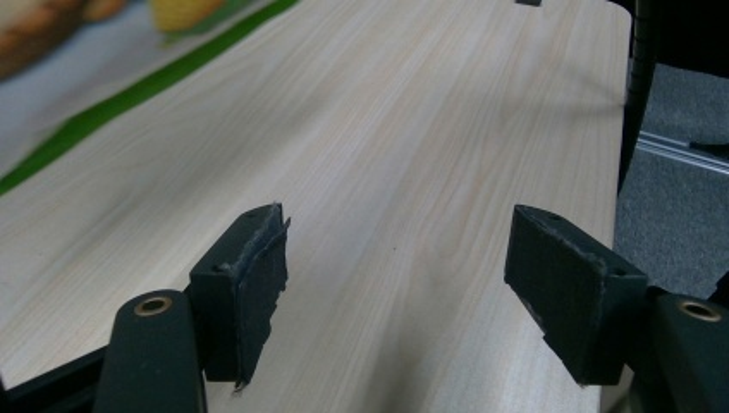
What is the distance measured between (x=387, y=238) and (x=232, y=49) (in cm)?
19.4

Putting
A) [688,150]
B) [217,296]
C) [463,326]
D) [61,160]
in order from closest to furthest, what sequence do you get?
[217,296], [463,326], [61,160], [688,150]

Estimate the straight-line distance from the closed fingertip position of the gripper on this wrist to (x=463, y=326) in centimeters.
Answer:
6.5

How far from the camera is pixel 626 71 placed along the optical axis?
0.849 ft

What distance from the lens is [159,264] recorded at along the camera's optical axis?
0.168 m

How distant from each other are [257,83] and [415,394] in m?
0.209

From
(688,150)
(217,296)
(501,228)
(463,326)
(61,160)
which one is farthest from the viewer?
(688,150)

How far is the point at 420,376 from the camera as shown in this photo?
14.0cm

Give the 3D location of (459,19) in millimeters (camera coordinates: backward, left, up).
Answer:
(-300, -79, 150)

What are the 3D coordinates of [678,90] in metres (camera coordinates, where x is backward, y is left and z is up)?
(-1.207, -1.032, 0.377)

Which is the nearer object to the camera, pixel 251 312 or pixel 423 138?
pixel 251 312

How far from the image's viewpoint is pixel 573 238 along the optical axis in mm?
80

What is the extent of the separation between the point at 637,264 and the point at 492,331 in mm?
897

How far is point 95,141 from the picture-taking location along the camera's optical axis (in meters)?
0.215

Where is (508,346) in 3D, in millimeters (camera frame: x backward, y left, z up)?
(-146, -57, -56)

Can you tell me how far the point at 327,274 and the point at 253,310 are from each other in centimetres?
8.9

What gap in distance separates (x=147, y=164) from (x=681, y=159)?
130.2cm

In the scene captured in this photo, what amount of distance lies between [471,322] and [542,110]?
0.150 meters

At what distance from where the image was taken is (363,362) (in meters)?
0.143

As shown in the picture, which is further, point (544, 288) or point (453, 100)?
point (453, 100)

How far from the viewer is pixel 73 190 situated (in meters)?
0.193

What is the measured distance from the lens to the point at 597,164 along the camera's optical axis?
0.205 metres

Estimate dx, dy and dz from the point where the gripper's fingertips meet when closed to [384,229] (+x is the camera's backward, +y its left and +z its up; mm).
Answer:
(-67, 0, -5)

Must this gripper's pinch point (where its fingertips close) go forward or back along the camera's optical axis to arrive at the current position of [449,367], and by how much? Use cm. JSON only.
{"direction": "forward", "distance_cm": 2.9}

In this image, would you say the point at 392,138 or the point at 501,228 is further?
the point at 392,138

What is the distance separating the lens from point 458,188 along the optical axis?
19.5cm

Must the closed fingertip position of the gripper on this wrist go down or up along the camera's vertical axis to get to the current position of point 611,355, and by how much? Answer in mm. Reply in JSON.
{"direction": "down", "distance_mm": 22}
